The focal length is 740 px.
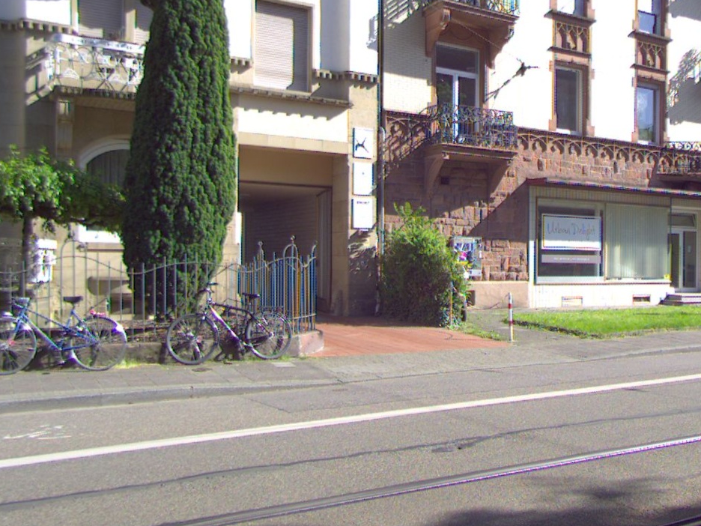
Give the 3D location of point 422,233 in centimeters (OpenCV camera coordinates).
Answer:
(171, -67, 1712)

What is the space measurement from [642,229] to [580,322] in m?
9.72

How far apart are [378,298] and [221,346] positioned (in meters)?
8.06

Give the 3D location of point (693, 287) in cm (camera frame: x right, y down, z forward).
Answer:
(1160, 81, 2367)

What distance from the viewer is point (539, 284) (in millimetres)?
21217

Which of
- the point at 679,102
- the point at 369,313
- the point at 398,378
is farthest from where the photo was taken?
the point at 679,102

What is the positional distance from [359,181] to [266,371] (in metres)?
9.04

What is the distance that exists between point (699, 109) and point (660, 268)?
5.70 meters

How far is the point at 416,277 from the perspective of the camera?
16852 mm

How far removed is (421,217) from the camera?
58.9 ft

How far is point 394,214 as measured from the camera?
19.1m

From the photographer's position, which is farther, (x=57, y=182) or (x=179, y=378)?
(x=57, y=182)

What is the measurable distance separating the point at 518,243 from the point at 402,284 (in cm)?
520

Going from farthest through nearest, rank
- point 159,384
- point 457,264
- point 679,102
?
point 679,102
point 457,264
point 159,384

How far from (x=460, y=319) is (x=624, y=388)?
723 centimetres

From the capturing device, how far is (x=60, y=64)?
48.4 feet

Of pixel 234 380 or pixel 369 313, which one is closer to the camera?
pixel 234 380

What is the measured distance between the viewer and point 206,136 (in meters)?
11.6

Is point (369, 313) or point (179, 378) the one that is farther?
point (369, 313)

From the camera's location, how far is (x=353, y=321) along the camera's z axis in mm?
15546

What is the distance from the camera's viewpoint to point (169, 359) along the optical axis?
1076 cm

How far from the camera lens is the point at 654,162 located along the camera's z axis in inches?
916

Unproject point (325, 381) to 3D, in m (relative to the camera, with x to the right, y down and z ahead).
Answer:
(-0.30, 1.47, 9.65)
